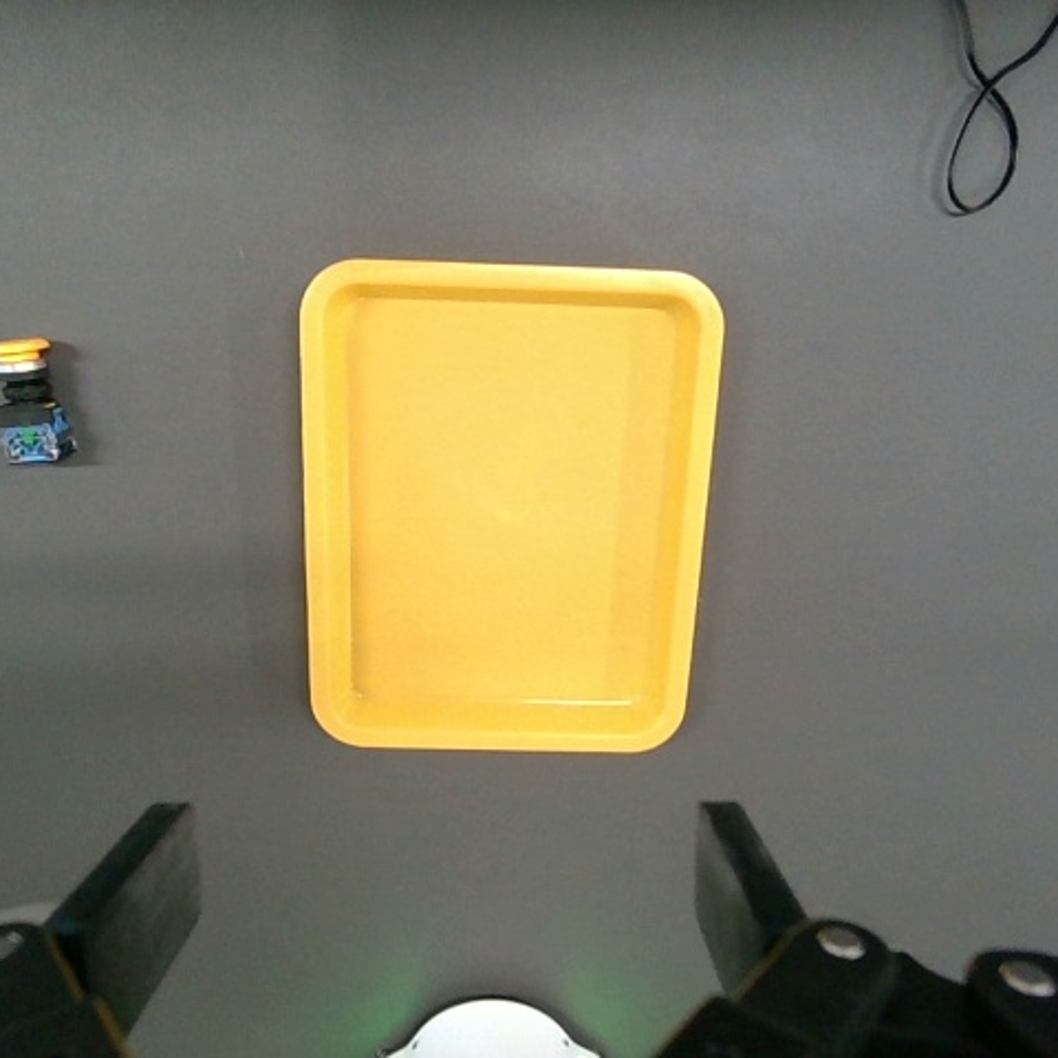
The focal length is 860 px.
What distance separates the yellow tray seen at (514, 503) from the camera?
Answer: 59.1cm.
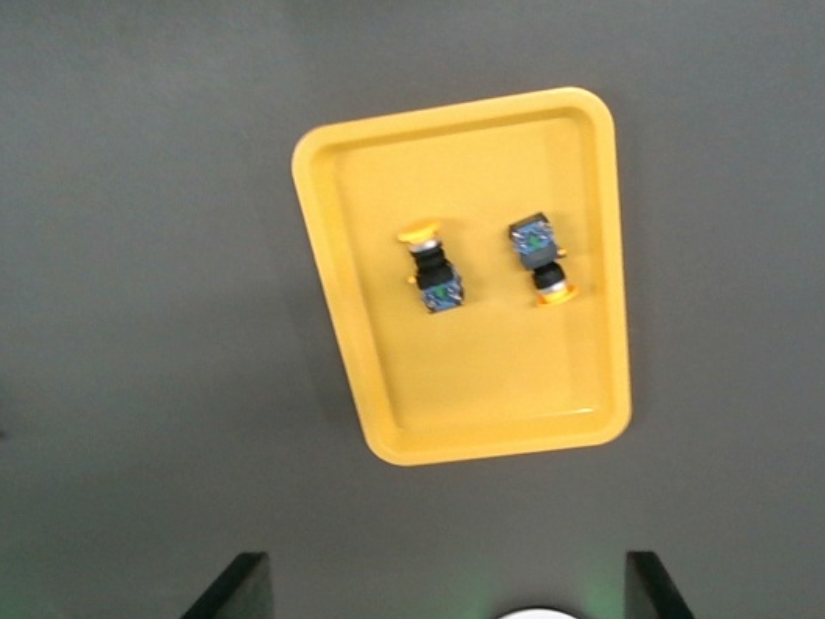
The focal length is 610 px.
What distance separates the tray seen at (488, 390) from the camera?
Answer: 61.6cm.
